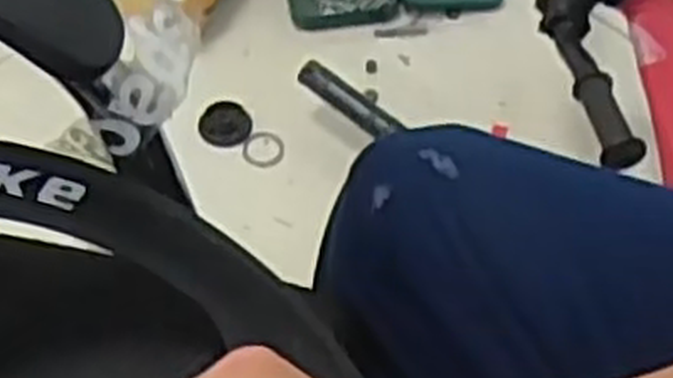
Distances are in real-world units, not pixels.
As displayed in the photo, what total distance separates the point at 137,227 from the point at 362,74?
29.80 inches

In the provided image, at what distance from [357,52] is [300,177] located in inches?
7.21

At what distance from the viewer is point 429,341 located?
534 millimetres

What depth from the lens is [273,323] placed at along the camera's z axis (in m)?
0.497

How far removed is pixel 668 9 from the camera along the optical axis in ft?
3.288

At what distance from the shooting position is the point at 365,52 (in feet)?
4.054

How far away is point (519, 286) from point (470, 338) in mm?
35

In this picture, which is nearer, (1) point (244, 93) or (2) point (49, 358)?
(2) point (49, 358)

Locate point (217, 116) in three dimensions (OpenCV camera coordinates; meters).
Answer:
(-0.125, -0.076, 1.170)

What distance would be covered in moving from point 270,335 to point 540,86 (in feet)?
2.564

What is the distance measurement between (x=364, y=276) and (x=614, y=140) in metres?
0.407

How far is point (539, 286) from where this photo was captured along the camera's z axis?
50.3cm

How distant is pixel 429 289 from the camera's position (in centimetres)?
53.0

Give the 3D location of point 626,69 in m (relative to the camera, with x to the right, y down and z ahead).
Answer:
(0.326, -0.136, 1.294)

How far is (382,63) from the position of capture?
3.996ft

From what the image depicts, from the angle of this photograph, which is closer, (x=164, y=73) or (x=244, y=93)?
(x=164, y=73)

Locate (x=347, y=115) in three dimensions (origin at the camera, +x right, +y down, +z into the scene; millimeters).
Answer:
(11, -74, 1122)

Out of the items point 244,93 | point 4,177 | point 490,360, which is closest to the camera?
point 4,177

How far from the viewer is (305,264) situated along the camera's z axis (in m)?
1.055

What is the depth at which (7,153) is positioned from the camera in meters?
0.453

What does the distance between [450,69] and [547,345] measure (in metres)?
0.745

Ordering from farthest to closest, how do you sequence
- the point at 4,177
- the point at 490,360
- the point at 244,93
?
the point at 244,93
the point at 490,360
the point at 4,177

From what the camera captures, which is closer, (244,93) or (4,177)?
(4,177)
